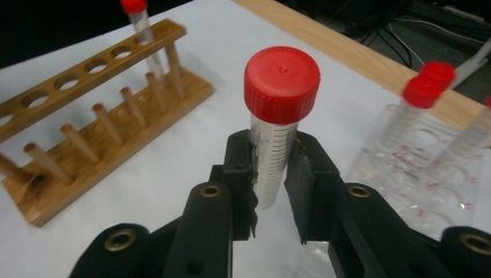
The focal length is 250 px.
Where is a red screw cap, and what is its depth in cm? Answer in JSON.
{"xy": [423, 89], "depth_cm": 15.7}
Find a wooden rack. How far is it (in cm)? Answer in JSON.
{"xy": [45, 184], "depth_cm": 24.9}
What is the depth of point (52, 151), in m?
0.273
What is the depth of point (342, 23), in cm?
145.3
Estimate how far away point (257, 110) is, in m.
0.070
